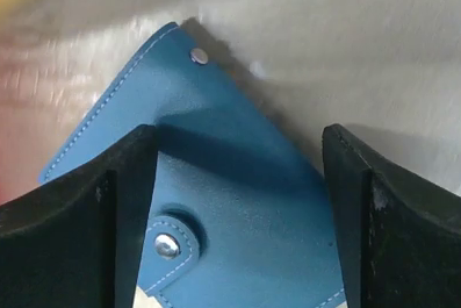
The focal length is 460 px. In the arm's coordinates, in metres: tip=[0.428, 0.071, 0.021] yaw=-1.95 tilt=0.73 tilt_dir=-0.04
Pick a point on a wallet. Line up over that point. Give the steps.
Wallet: pixel (233, 176)
Where the gripper would land: (240, 134)
Error right in the image ≈ -0.001 m
Error up in the image ≈ -0.012 m
Image right, in the arm's axes = (cos(yaw), sin(yaw)) = (cos(-1.95), sin(-1.95)) = (-0.370, -0.929)
Image up, in the arm's axes = (-sin(yaw), cos(yaw)) = (0.929, -0.370)
Move = error right · image right + error up · image up = -0.001 · (-0.370, -0.929) + (-0.012) · (0.929, -0.370) = (-0.011, 0.005) m
Goal = tip + move = (0.428, 0.071) + (-0.011, 0.005) = (0.417, 0.076) m
Distance to move = √((-0.011)² + 0.005²) = 0.012 m
Lined up before moving (within 0.02 m)? 0.012 < 0.02, so yes
